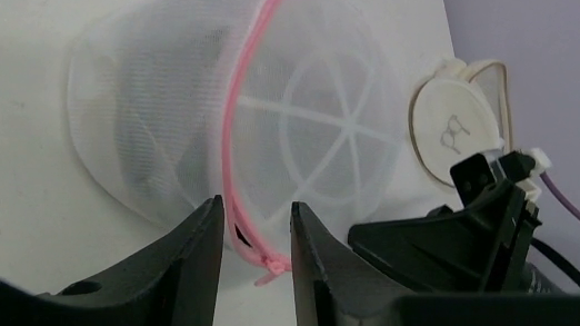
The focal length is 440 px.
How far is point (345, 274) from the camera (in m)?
0.085
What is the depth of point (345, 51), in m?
0.246
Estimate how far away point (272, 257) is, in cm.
21.8
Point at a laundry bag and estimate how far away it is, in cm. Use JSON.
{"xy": [247, 88], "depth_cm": 20.0}
